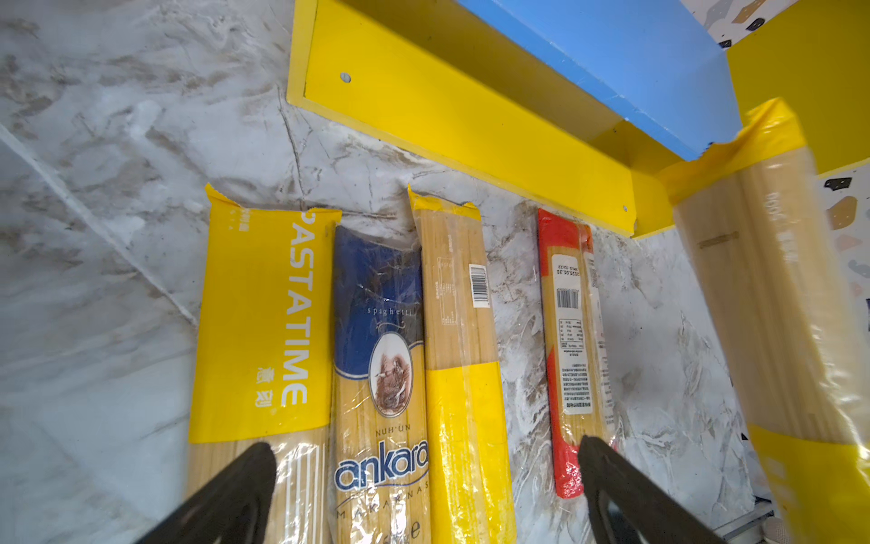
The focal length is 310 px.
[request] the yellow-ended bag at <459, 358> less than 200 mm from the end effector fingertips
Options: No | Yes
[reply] Yes
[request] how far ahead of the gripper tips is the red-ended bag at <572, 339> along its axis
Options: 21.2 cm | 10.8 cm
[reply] 21.2 cm
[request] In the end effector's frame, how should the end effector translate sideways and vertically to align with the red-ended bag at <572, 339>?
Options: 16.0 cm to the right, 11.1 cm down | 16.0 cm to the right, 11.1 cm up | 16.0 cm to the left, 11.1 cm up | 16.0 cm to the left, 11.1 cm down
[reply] 16.0 cm to the right, 11.1 cm down
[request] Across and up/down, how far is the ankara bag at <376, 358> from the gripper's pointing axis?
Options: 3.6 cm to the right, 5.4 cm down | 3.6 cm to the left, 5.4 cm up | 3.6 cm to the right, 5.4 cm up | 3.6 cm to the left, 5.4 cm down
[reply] 3.6 cm to the left, 5.4 cm down
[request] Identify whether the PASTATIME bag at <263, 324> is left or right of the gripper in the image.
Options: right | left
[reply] left
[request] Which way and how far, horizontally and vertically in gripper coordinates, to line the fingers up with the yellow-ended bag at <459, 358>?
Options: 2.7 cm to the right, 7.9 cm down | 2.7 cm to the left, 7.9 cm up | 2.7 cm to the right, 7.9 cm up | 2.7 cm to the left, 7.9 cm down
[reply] 2.7 cm to the right, 7.9 cm down
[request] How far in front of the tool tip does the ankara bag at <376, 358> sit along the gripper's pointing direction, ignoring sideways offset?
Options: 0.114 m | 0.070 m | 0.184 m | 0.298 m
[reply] 0.114 m
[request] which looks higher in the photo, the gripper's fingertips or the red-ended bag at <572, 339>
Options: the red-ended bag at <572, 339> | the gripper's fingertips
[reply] the red-ended bag at <572, 339>
